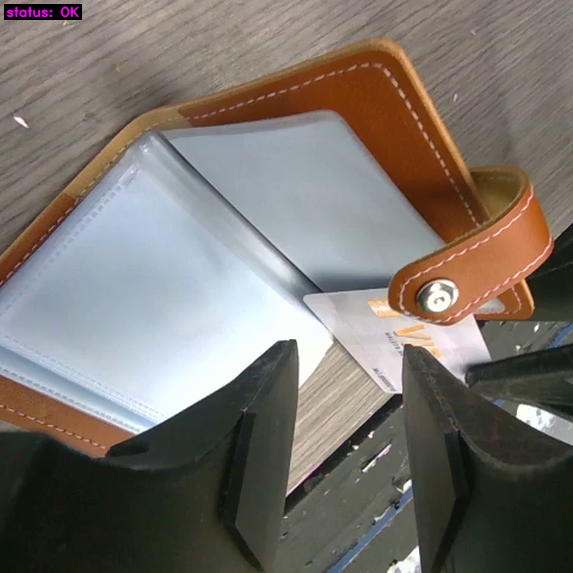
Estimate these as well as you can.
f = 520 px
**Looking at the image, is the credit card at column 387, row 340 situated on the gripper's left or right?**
right

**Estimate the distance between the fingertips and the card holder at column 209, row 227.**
0.05 m

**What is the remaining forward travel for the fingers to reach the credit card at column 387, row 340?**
0.02 m

